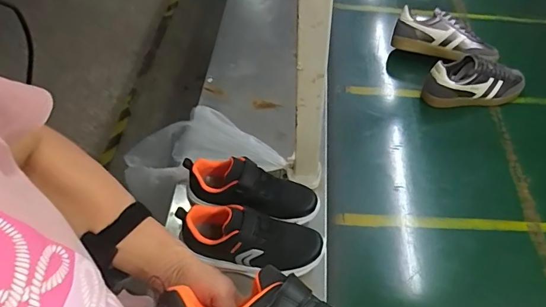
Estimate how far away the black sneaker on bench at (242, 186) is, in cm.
66.4
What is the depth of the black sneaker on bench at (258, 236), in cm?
60.9
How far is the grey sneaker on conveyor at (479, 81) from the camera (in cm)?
94.7
